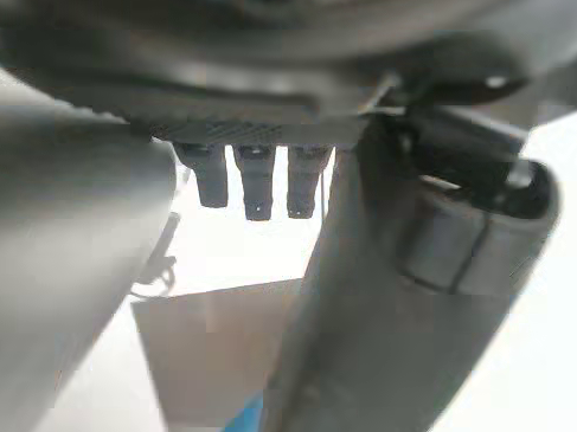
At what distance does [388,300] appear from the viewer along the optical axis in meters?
0.07

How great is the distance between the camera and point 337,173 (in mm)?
93

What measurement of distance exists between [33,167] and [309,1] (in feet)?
0.22

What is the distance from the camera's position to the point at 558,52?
5.1cm

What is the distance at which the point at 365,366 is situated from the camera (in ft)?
0.25

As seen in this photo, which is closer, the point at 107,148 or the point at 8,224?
the point at 8,224

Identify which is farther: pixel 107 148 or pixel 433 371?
pixel 107 148

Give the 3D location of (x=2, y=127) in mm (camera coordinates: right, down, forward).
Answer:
(-68, -21, 92)

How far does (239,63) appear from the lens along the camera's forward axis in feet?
0.19

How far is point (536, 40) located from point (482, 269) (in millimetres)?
33

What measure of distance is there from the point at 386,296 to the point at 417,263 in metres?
0.01

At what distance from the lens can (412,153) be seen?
0.06 metres

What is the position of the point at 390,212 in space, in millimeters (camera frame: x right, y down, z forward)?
(17, 0, 62)

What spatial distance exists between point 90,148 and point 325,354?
0.08m

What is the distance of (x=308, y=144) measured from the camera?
0.270 feet

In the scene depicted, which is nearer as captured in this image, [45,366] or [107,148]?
[45,366]

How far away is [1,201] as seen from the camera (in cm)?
7.4

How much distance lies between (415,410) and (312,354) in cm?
2.9

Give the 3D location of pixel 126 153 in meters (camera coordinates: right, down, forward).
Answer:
(-0.049, -0.018, 0.113)

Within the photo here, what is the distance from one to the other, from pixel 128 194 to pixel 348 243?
0.204 ft

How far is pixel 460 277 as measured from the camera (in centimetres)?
5.9
